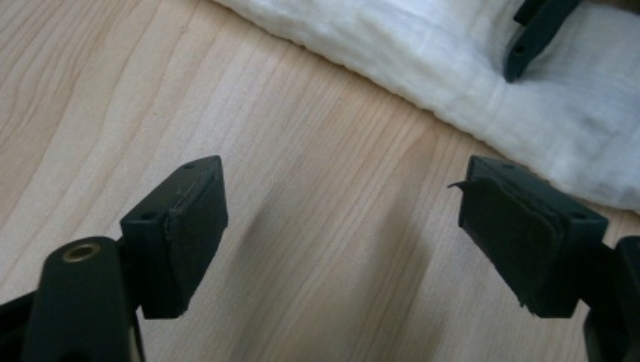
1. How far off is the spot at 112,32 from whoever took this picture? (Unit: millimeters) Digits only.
139
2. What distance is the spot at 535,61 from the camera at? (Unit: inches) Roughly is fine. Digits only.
5
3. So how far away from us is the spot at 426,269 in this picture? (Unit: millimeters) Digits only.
115
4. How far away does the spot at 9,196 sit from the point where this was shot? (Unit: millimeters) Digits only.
116
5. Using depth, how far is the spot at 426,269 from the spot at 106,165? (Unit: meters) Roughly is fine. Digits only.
0.12
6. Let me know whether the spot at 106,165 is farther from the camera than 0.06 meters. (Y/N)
Y
